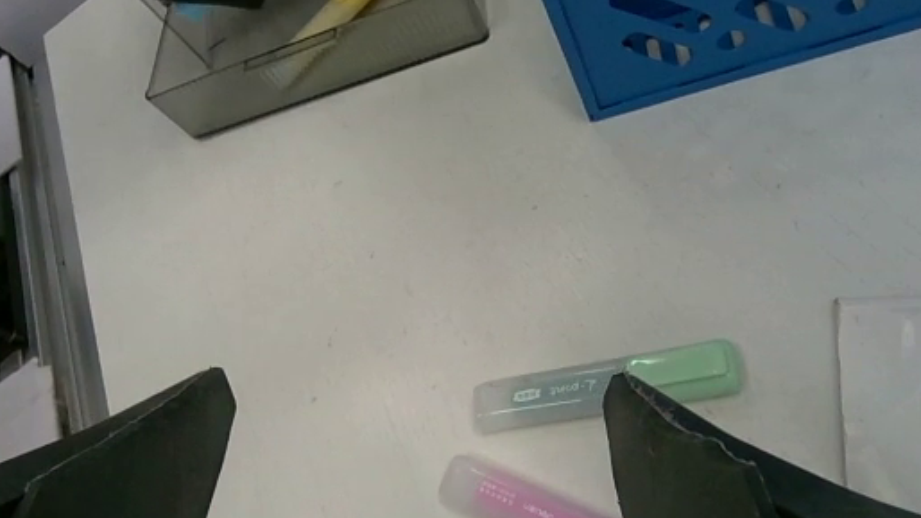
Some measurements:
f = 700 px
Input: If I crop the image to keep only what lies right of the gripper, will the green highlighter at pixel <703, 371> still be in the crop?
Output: yes
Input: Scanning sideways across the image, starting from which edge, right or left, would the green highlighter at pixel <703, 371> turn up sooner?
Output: right
